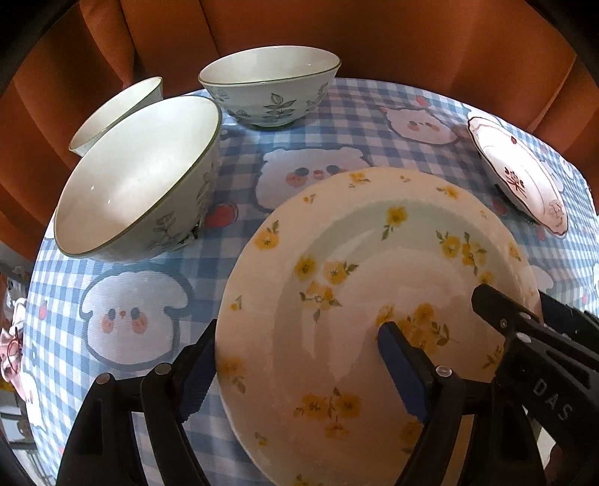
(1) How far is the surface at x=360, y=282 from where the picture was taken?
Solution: Approximately 12.9 centimetres
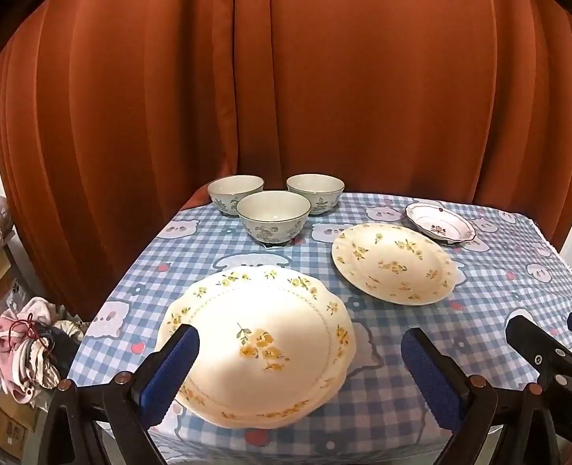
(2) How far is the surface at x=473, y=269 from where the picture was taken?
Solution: Approximately 36.3 centimetres
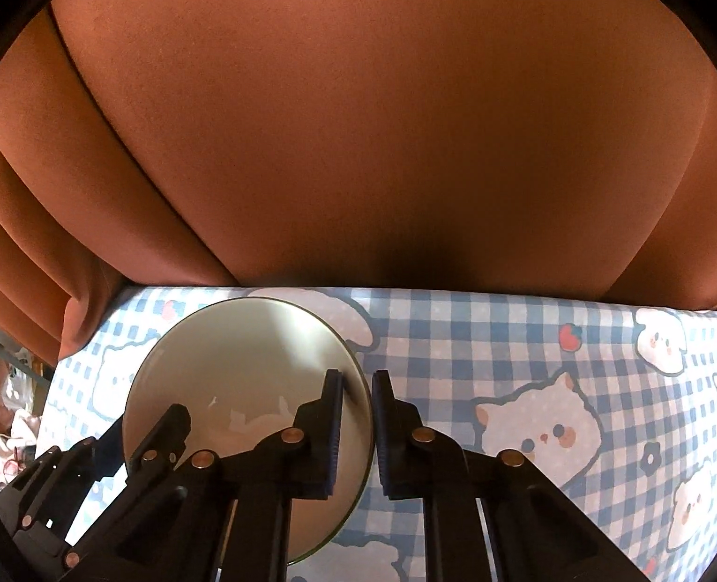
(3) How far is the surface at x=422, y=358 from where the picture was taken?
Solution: Approximately 18.4 centimetres
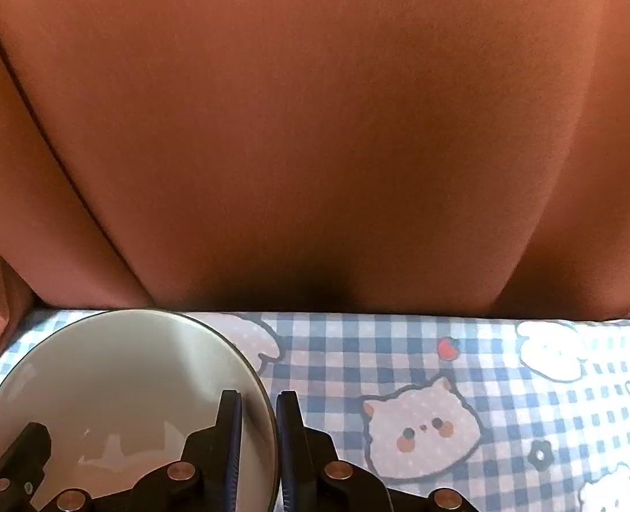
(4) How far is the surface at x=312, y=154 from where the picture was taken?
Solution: Approximately 20.7 centimetres
